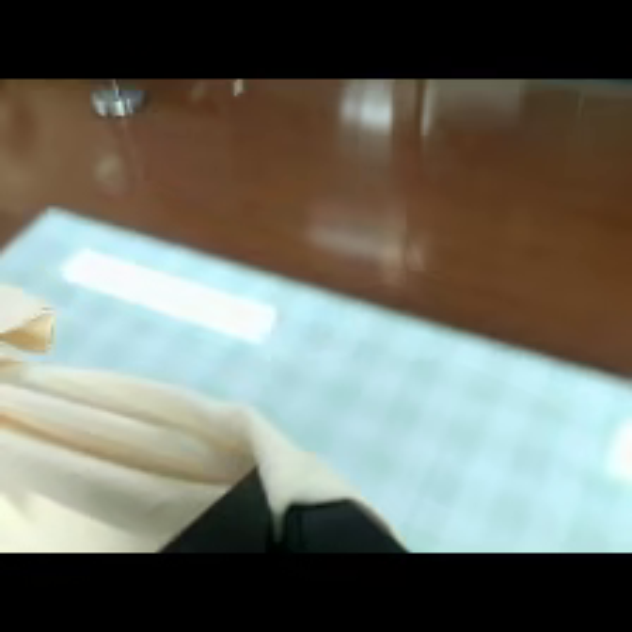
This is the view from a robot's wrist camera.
Does the camera see the surface at (591, 537) at a greater distance than the surface at (215, 520)? yep
How far is the surface at (610, 506) from me, looking through this camera? 67.1 cm
How far is the surface at (348, 464) from where the picture was taken? 72.7 cm
Camera-to-surface at (627, 469) range? 69.3 cm
need distance the surface at (348, 512) to the surface at (627, 469) 65.7 cm
How far is the surface at (371, 531) from me, looking through this camera? 14.3 cm
